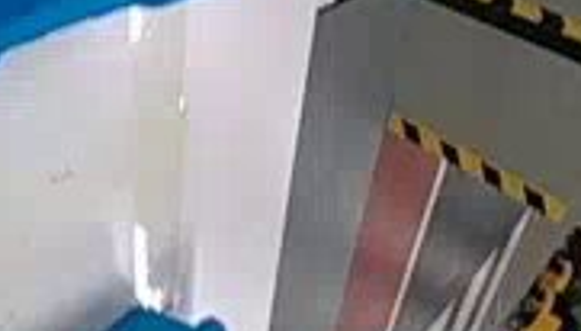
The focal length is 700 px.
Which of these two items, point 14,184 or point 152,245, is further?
point 152,245

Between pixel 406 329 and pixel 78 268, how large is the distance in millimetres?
4869

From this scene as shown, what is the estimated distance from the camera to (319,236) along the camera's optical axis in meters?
3.021

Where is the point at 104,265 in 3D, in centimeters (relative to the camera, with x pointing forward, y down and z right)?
(54.0, 7.6, -14.3)

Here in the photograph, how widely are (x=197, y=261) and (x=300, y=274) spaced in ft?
8.027

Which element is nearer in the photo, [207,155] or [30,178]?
[30,178]

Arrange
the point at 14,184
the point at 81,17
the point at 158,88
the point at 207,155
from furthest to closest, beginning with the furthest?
the point at 207,155 > the point at 158,88 > the point at 14,184 > the point at 81,17

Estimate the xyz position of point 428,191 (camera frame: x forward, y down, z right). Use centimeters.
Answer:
(400.9, 14.7, 79.8)

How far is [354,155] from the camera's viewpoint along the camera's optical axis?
9.453 ft

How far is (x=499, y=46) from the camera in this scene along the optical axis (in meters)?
2.480

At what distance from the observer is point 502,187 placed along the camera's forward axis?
2712mm

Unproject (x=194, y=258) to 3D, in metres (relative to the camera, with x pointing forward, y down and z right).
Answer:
(0.642, 0.085, -0.088)

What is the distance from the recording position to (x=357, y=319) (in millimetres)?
4121

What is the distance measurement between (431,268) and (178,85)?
4556mm

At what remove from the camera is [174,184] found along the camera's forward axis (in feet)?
1.841

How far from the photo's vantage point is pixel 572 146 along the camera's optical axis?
2.459 metres

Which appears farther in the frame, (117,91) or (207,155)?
(207,155)

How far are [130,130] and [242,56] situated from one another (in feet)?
0.376

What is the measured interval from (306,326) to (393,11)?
1.685m

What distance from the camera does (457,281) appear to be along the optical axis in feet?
18.750

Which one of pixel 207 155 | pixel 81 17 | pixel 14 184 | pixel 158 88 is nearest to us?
pixel 81 17

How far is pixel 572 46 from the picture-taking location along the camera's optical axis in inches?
60.31

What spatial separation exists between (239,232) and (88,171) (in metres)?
0.236
